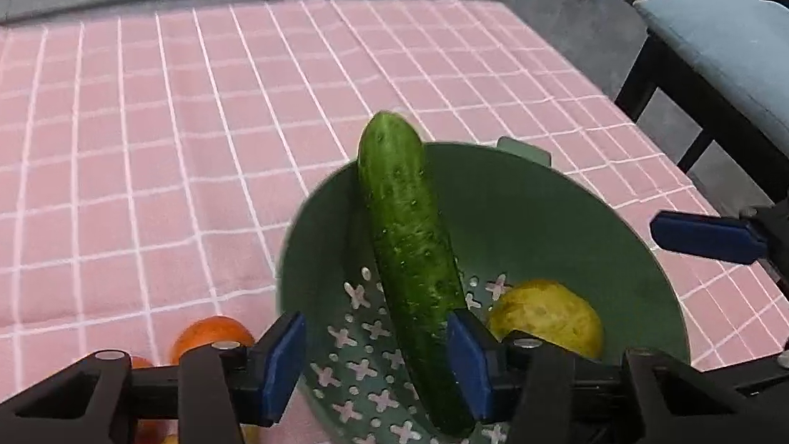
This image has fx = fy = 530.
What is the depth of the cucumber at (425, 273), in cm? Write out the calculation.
Physical size ≈ 3.6 cm
Edges: (382, 284), (457, 266)
Apparent size = sqrt((457 - 382)^2 + (284 - 266)^2) = 77 px
Depth = focal length * physical size / apparent size = 530 * 3.6 / 77 = 24.8 cm
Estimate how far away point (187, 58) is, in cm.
42.9
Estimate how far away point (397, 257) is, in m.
0.24
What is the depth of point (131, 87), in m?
0.39
